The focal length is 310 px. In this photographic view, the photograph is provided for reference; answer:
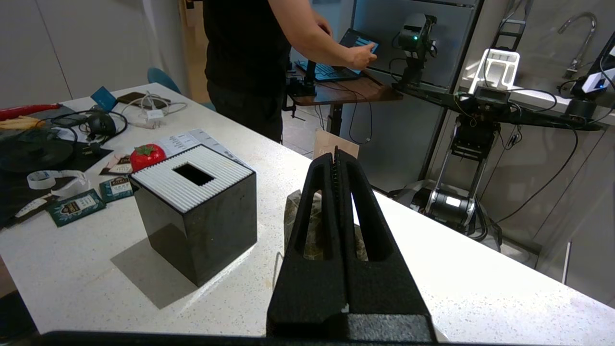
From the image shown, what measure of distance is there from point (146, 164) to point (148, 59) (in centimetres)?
180.7

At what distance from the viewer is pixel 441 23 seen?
1437 millimetres

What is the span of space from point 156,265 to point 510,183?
62.59 inches

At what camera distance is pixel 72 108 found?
1.004 metres

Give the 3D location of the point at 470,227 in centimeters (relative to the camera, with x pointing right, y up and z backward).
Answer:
(72.3, -24.2, -137.3)

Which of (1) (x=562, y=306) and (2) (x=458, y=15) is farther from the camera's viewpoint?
(2) (x=458, y=15)

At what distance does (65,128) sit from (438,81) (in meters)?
1.531

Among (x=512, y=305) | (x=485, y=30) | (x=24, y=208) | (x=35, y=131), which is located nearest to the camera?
(x=512, y=305)

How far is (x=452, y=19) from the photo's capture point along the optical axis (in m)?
1.407

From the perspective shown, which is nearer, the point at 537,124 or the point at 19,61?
the point at 537,124

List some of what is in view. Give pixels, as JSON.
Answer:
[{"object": "brownish pouch", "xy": [289, 213]}]

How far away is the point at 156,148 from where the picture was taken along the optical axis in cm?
71.3

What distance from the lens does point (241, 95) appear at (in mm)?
1122

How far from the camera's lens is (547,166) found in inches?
54.01

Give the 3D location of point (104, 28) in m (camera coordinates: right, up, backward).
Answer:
(-1.237, 0.878, -1.846)

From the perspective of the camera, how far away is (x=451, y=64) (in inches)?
57.94

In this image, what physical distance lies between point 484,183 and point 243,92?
1.286 m

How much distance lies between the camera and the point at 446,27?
143.3 cm
